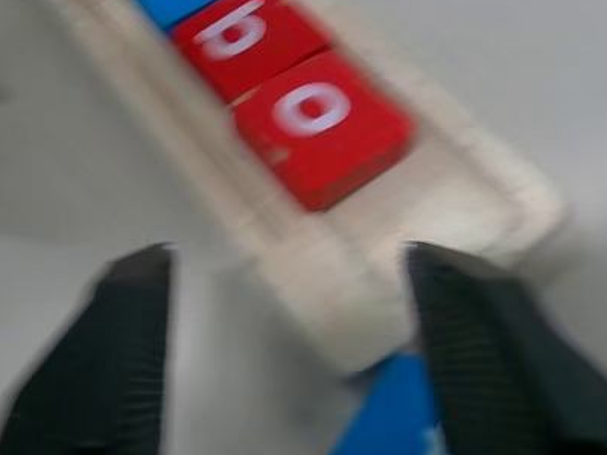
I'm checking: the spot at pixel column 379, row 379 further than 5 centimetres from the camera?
yes
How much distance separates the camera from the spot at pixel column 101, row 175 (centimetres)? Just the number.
14.5
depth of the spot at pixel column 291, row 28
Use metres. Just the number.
0.150
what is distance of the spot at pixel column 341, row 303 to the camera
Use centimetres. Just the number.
12.6
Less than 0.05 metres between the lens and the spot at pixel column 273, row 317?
no
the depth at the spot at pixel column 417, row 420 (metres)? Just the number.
0.108
